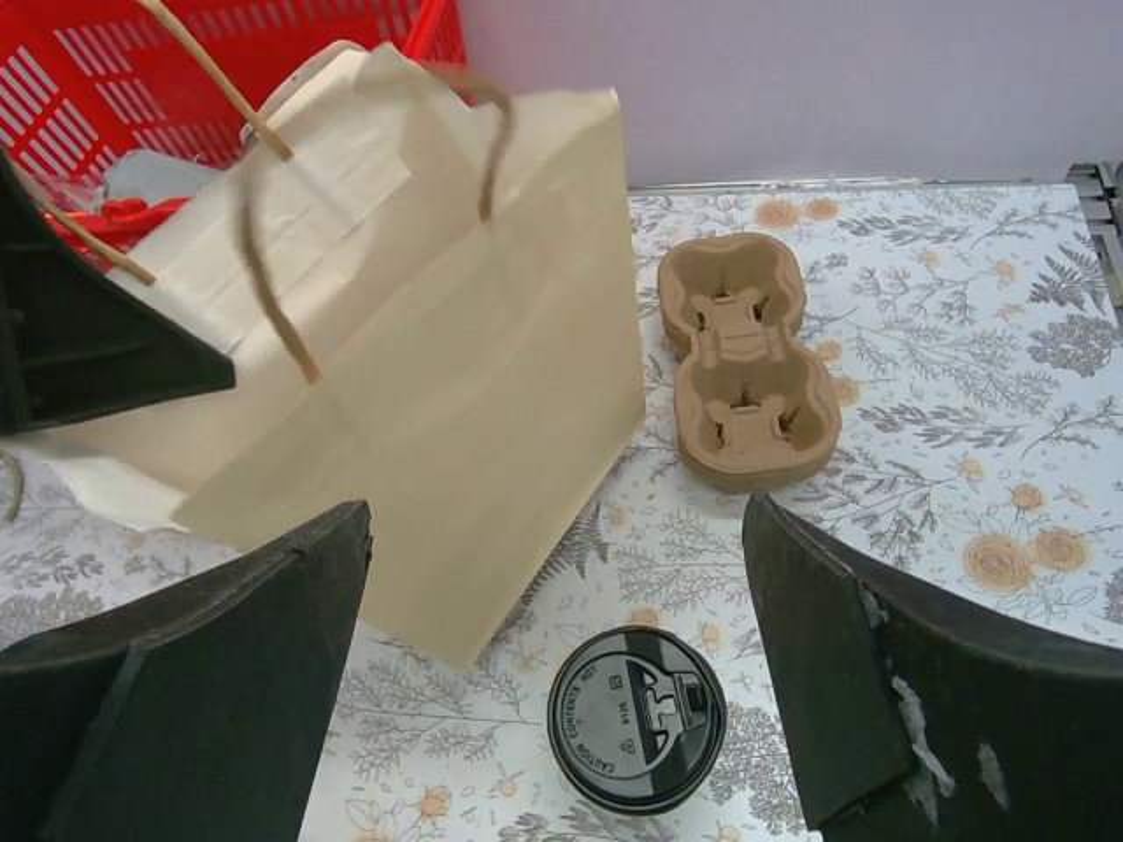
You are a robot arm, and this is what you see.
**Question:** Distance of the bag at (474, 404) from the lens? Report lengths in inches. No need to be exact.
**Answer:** 13

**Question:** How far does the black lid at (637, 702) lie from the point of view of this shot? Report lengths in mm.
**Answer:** 343

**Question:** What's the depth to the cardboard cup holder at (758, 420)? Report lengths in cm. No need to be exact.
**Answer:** 50

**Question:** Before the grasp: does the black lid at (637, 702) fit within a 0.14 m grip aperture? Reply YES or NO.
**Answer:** YES

